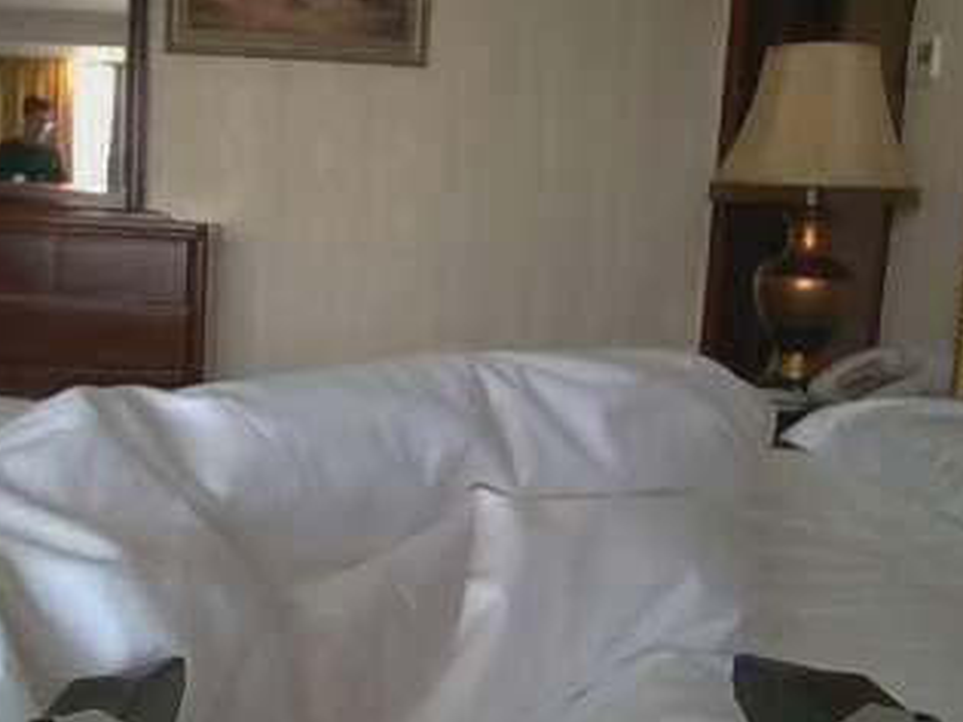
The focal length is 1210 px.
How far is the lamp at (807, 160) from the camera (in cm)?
249.4
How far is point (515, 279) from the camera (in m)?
3.771
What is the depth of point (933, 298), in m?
2.424
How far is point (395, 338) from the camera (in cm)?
378.2
